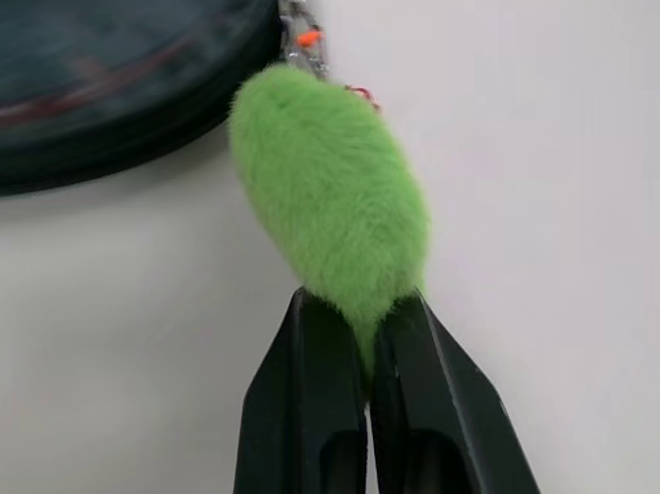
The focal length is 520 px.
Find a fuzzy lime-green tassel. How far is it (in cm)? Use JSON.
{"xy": [330, 196], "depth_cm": 8.0}
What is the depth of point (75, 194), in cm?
12.9
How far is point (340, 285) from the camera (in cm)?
7.6
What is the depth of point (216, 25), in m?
0.149
